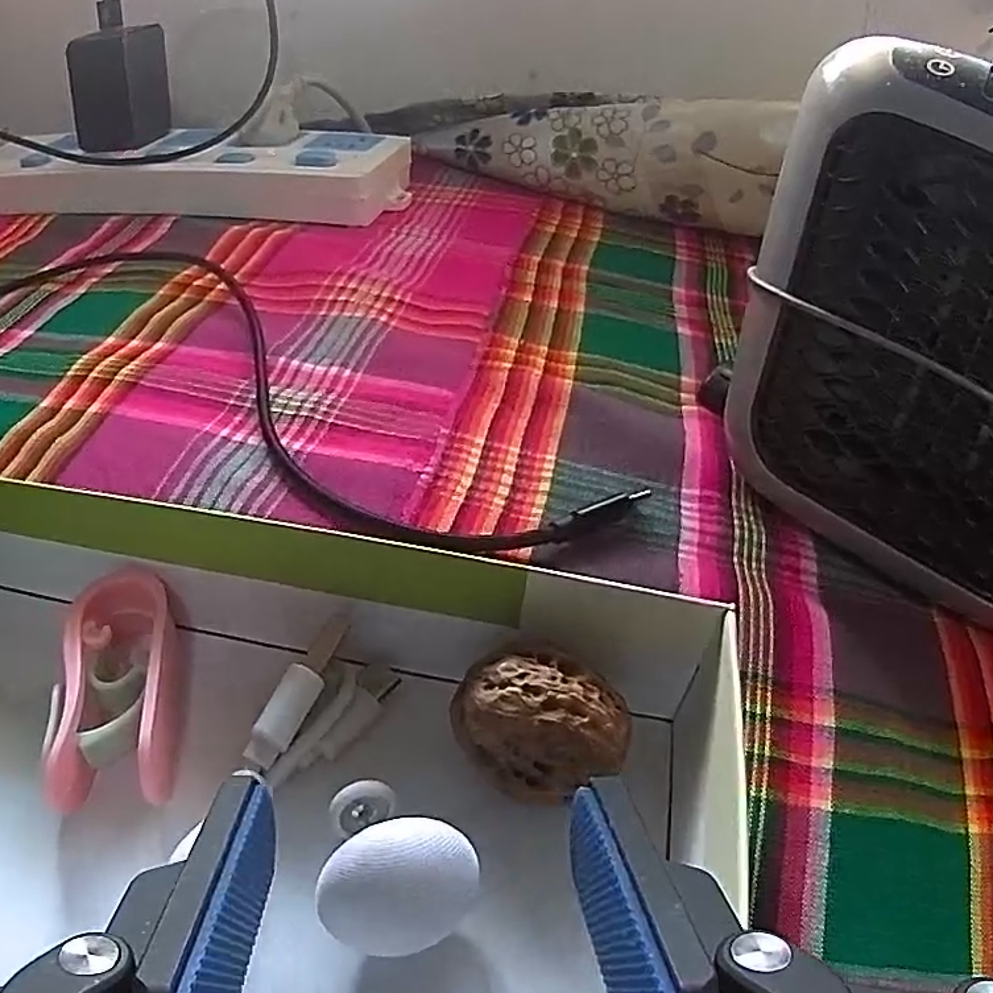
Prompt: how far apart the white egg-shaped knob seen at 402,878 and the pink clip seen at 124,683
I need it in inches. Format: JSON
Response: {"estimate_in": 2.6}

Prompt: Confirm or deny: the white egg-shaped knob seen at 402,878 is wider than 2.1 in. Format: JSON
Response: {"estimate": false}

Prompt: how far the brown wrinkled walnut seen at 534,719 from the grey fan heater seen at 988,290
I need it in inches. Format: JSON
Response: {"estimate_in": 5.3}

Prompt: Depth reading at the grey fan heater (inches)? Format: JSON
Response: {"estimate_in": 5.2}

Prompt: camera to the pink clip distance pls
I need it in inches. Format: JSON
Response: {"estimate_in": 5.7}

